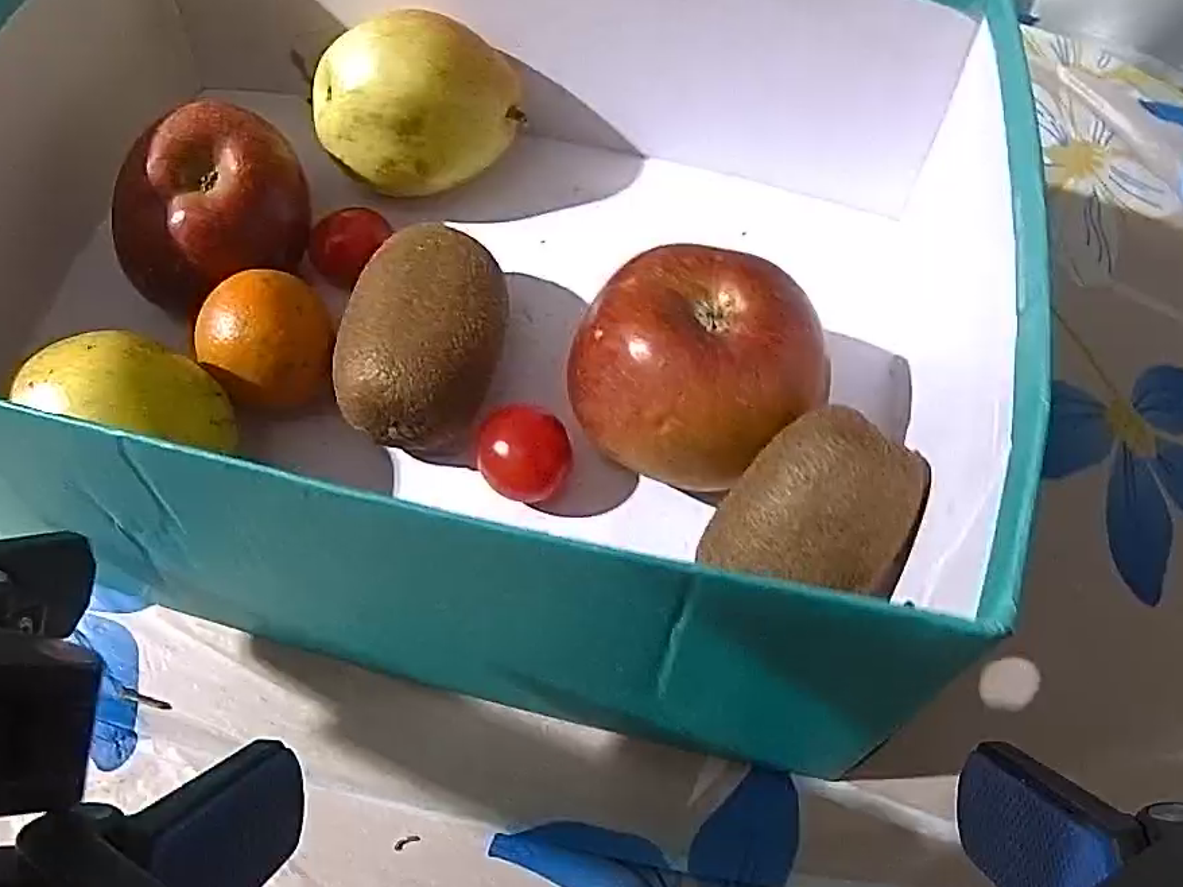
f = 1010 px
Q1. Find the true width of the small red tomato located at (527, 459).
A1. The real width of the small red tomato located at (527, 459) is roughly 0.027 m.

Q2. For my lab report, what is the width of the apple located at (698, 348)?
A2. A gripper closing on the apple located at (698, 348) needs an opening of about 0.067 m.

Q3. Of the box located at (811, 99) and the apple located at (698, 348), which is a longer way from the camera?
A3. Of the pair the box located at (811, 99) and the apple located at (698, 348), the one farther out is the box.

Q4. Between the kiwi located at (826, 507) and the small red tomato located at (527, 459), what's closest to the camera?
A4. For the kiwi located at (826, 507) versus the small red tomato located at (527, 459), closer to the camera is the kiwi.

